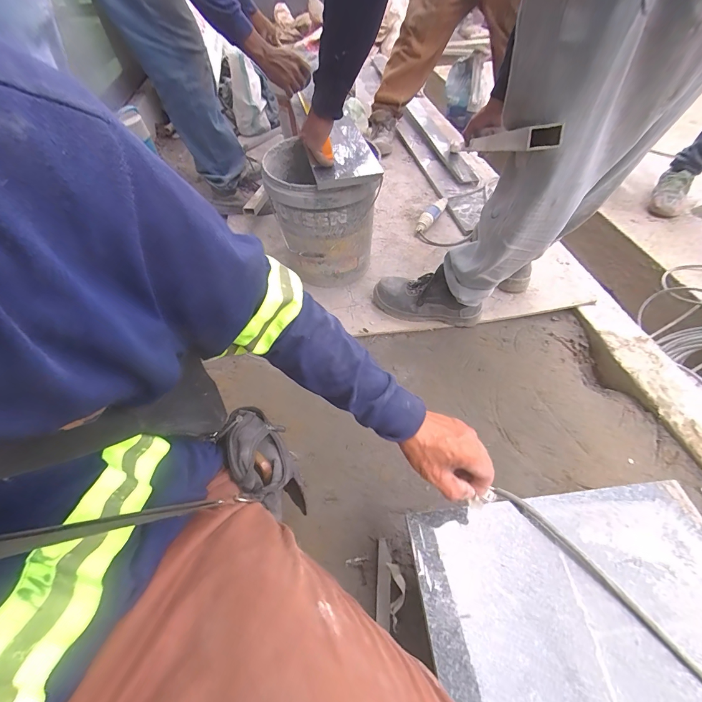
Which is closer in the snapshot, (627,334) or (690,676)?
(690,676)

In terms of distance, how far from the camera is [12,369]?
16.1 cm

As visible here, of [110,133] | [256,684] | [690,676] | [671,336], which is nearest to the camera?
[110,133]

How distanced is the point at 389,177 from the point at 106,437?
1483 millimetres

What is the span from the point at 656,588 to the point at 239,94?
219.2cm

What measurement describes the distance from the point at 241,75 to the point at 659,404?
2.048m

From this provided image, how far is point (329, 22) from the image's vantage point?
573 millimetres

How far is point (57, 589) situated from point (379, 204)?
133.5 centimetres

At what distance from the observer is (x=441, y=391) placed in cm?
84.1

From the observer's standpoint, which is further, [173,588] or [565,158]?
[565,158]

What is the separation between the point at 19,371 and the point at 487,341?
3.024ft

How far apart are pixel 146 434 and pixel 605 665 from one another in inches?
20.93

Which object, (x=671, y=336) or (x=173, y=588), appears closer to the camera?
(x=173, y=588)

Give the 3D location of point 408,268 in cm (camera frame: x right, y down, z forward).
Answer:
(17.8, -25.5, 107.4)

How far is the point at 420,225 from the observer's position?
1174mm

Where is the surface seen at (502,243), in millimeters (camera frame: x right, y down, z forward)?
(267, -189, 612)

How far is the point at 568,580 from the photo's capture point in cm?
42.5

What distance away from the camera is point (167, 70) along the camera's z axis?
102.0cm

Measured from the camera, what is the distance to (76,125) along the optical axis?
172 mm

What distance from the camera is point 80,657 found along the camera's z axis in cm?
22.2

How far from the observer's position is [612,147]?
507 mm

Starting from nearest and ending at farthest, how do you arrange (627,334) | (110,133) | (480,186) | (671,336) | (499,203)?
1. (110,133)
2. (499,203)
3. (627,334)
4. (671,336)
5. (480,186)

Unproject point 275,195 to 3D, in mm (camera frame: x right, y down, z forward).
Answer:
(-185, -382, 855)
